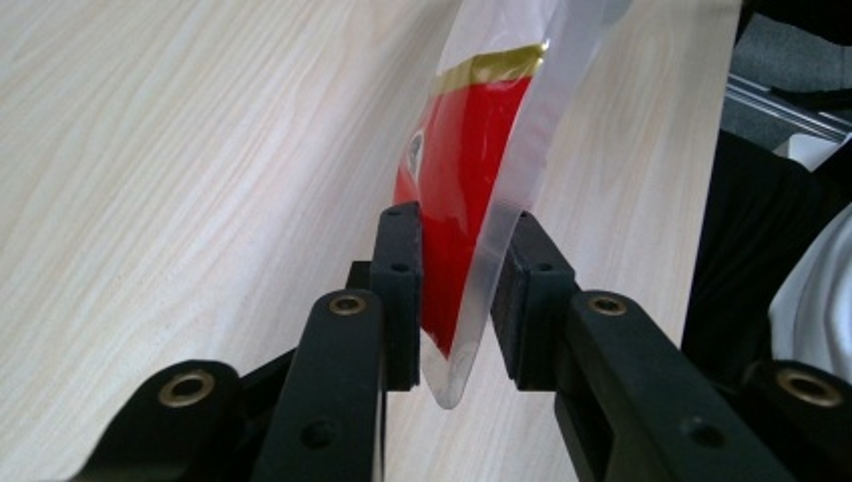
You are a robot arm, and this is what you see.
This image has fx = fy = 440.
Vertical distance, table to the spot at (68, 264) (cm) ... 0
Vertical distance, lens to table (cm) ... 23
